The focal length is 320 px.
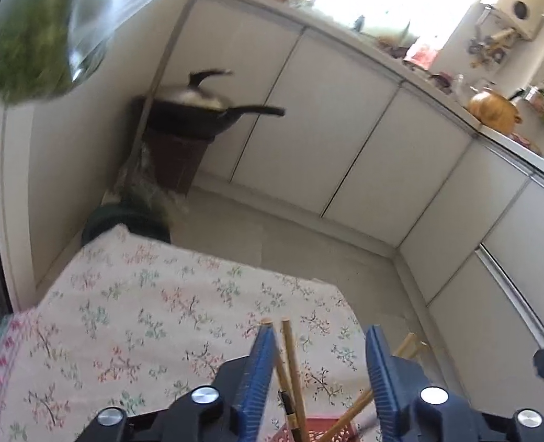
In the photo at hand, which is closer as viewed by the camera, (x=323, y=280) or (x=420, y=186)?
(x=323, y=280)

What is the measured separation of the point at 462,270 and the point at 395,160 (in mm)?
497

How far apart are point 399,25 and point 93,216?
1.46m

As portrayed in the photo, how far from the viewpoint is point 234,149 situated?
1.19 m

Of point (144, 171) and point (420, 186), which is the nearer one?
point (144, 171)

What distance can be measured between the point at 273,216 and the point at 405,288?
2.117 ft

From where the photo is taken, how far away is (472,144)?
3.656 ft

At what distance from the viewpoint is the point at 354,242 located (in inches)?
55.43

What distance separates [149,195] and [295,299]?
52.1 cm

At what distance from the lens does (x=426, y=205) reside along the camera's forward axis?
4.220 ft

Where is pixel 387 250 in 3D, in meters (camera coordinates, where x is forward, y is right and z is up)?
(1.426, 0.533, -0.134)

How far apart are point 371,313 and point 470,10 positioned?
1673 mm

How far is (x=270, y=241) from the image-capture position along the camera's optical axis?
1.20m

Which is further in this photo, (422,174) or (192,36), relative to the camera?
(422,174)

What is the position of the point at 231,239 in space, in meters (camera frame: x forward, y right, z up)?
(1.112, -0.139, -0.061)

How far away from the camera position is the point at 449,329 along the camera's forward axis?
3.049 ft

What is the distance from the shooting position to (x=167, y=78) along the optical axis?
103.2 cm

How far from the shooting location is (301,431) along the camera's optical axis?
0.813 ft

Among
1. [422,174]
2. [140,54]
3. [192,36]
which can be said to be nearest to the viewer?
[140,54]

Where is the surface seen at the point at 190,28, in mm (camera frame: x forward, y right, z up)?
(944, -304, 661)

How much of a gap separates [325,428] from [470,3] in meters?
1.98

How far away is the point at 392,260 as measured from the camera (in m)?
1.45

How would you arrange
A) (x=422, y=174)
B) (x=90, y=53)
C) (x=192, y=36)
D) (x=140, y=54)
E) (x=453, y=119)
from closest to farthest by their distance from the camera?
(x=90, y=53) < (x=140, y=54) < (x=192, y=36) < (x=453, y=119) < (x=422, y=174)
